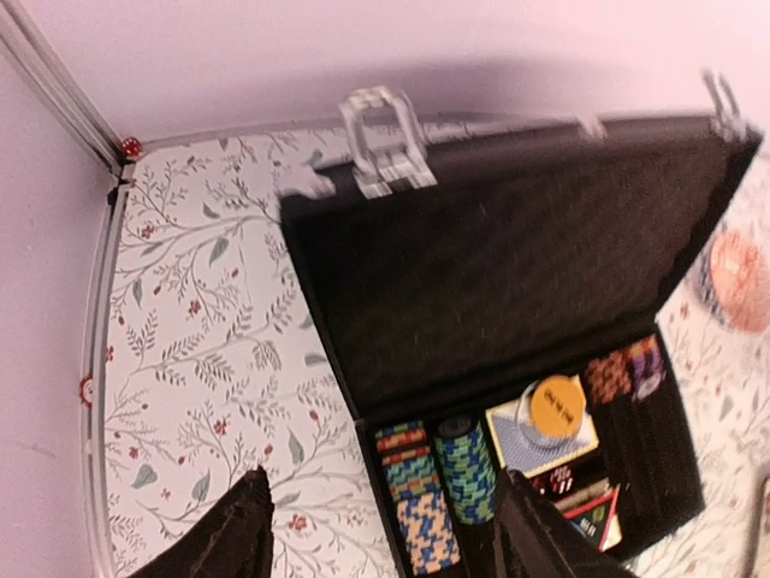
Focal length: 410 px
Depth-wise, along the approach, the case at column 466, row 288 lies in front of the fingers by 12.6 centimeters.
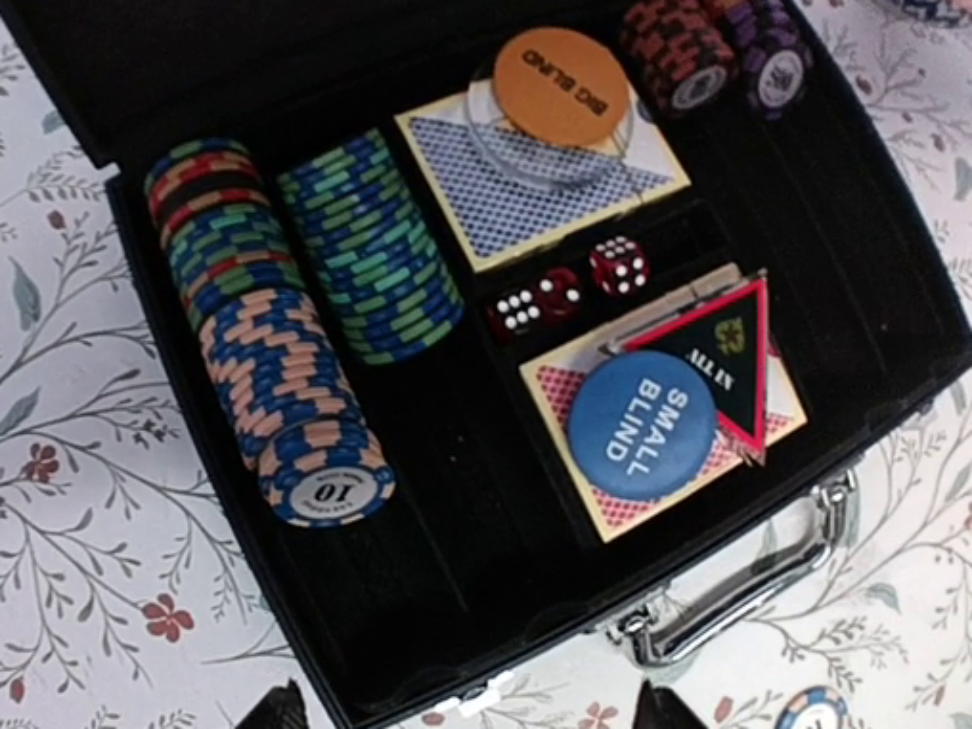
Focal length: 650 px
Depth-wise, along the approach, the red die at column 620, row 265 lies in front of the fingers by 15.0 centimeters.
